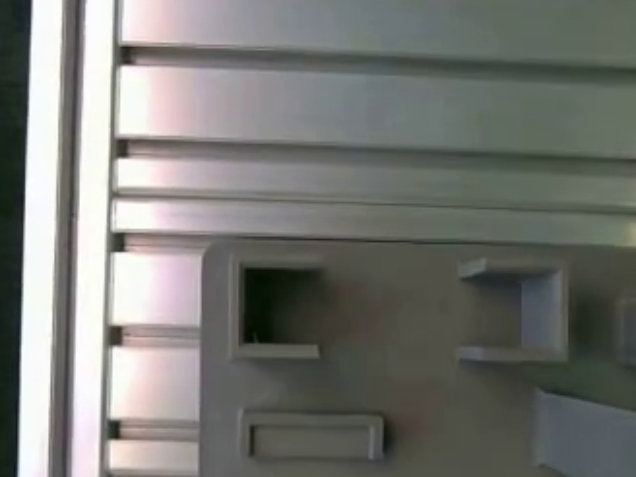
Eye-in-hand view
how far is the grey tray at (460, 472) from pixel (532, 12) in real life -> 20.0 cm.
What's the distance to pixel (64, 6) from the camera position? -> 33.4 cm.
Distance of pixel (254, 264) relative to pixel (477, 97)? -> 12.8 cm.
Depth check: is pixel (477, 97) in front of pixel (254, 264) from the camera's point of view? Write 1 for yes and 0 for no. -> 0
